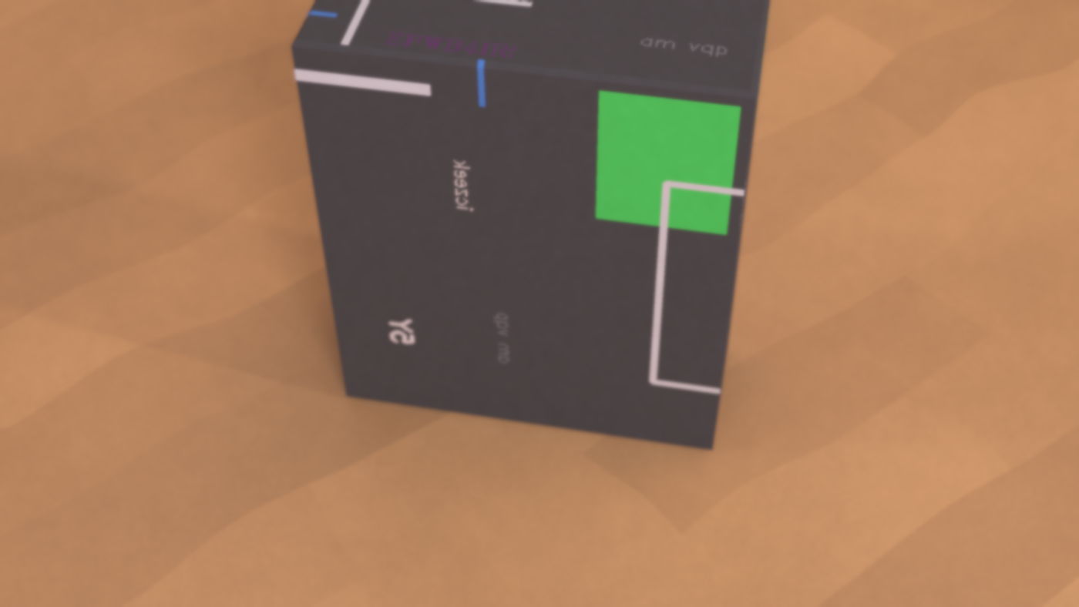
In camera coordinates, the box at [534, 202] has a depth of 23 centimeters.
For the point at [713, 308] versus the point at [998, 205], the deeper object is the point at [998, 205].
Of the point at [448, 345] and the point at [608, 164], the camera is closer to the point at [608, 164].
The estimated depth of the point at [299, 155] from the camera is 32 centimeters.
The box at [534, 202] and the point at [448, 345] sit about 4 centimeters from each other.
